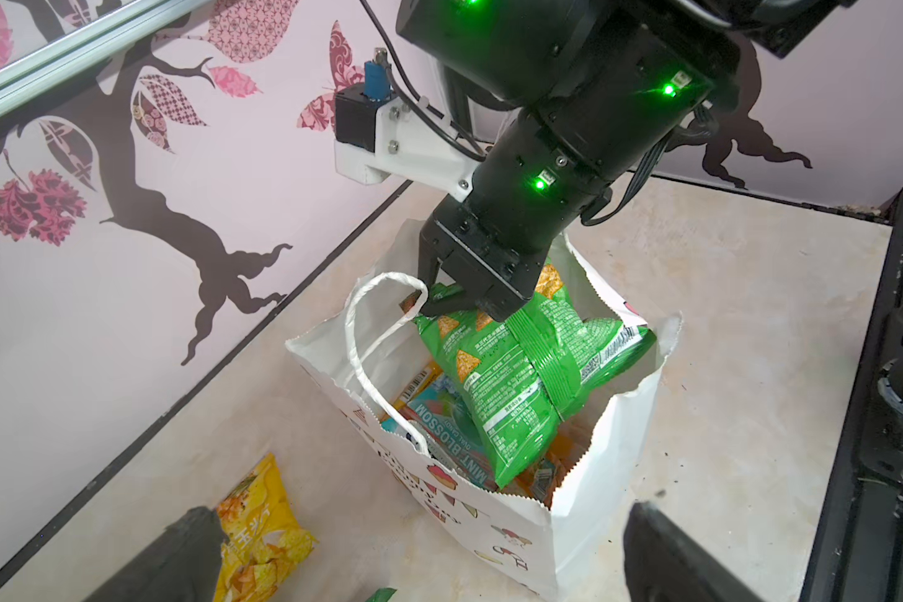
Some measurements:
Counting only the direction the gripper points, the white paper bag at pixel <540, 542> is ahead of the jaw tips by 86 mm.
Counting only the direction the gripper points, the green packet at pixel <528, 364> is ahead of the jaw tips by 139 mm.
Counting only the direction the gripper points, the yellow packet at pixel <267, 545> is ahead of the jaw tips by 224 mm.
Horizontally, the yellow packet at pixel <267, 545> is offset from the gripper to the left.
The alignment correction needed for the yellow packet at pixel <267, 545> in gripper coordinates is 155 mm left and 335 mm down.
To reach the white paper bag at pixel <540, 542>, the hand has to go right.
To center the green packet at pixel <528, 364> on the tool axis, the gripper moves 68 mm right and 57 mm down.
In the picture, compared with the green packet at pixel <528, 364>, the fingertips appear lower.
